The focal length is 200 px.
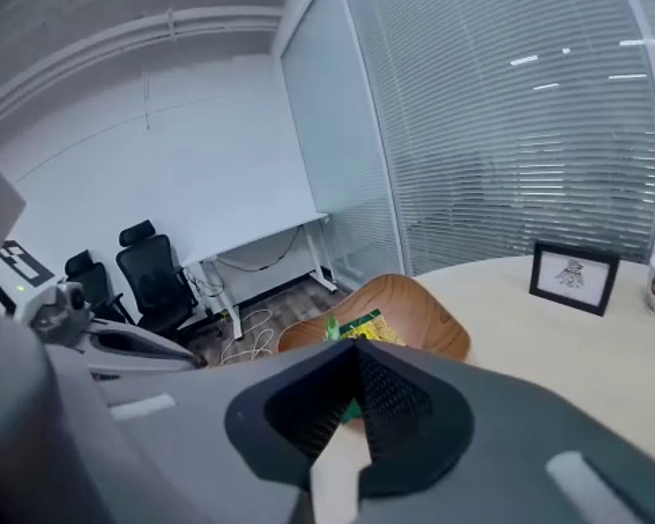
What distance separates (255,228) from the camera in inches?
73.93

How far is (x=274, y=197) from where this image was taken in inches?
73.27

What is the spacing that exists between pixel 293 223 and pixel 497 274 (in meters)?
1.570

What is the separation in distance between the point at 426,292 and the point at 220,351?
5.874ft

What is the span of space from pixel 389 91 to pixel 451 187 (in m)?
0.555

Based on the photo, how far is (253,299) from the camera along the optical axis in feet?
6.910

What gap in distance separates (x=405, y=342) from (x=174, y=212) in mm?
2091

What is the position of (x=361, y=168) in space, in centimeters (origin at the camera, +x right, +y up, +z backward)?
(19.3, 56.8, -114.1)

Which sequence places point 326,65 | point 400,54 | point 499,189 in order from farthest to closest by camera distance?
point 326,65 > point 400,54 > point 499,189

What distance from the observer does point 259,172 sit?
1770mm

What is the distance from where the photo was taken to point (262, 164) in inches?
69.27

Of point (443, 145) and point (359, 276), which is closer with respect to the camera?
point (443, 145)

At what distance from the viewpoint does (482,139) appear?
0.503 meters

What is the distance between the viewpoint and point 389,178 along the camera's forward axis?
3.211ft

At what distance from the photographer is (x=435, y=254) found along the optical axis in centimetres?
92.9

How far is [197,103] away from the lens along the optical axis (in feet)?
4.788

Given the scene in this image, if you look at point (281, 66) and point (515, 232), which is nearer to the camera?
point (515, 232)

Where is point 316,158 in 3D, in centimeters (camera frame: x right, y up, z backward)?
(-11.0, 85.3, -158.2)

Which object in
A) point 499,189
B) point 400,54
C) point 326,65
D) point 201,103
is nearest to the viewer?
point 499,189

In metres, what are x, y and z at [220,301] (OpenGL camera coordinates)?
(-1.051, -0.398, -1.954)

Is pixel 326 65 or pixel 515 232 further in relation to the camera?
pixel 326 65

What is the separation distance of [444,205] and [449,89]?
478 millimetres

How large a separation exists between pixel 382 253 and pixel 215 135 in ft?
5.874
